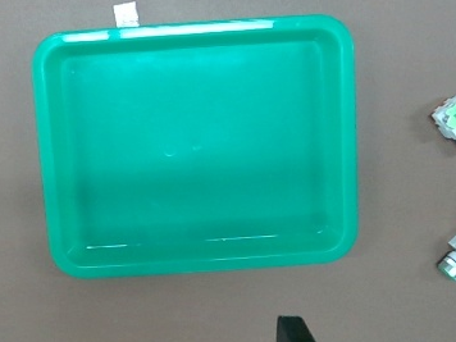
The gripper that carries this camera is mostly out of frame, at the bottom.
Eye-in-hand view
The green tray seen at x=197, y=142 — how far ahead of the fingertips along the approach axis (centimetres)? About 38.8 centimetres.
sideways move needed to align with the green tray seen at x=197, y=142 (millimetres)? 48 millimetres right.
